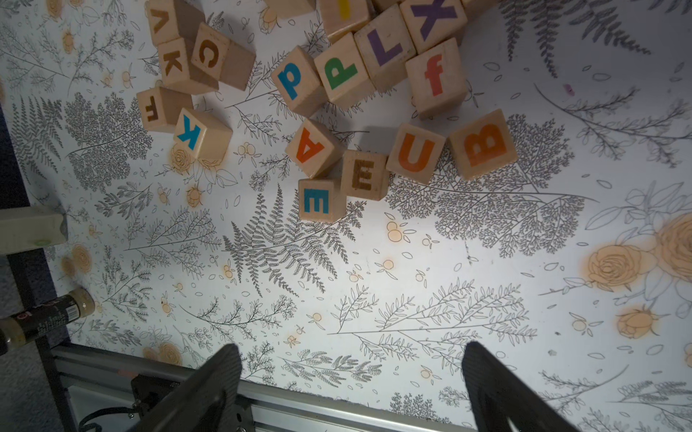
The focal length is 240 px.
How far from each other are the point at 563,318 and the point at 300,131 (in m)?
0.225

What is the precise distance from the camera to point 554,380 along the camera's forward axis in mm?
181

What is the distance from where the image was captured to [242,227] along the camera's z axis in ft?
0.791

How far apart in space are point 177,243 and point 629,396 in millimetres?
411

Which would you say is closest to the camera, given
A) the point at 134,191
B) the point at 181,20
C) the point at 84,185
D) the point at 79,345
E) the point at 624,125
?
the point at 624,125

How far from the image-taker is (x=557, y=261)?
0.167m

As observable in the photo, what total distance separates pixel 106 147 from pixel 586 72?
44.3 centimetres

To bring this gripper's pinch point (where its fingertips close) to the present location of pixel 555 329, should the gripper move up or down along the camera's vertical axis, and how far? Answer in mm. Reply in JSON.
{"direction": "down", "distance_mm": 25}

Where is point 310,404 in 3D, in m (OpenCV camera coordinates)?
(-0.040, 0.183, 0.254)

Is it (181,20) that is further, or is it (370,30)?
(181,20)

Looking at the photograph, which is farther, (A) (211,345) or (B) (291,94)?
(A) (211,345)

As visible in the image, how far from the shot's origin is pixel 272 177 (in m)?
0.221

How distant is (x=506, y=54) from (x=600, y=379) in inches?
8.67

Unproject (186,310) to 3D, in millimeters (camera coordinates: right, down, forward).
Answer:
(-192, 102, 285)

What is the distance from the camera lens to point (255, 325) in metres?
0.258

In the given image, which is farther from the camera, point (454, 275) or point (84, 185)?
point (84, 185)

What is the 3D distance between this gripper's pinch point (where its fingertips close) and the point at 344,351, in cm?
15.2

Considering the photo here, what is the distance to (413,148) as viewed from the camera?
0.155m

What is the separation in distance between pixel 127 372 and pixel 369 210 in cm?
40.6

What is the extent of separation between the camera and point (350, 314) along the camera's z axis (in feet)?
0.728

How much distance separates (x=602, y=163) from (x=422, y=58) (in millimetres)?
128

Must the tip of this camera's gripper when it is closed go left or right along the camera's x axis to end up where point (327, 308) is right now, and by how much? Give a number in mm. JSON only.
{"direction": "left", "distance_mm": 21}

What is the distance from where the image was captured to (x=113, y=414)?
1.128 ft

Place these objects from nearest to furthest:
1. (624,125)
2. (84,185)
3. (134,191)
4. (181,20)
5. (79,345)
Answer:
(624,125)
(181,20)
(134,191)
(84,185)
(79,345)

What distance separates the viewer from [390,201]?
0.635 ft

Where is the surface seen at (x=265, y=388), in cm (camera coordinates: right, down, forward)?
(-9.4, 17.8, 27.0)

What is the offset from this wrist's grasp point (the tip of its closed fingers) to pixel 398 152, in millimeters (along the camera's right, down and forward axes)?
(32, -90, 63)
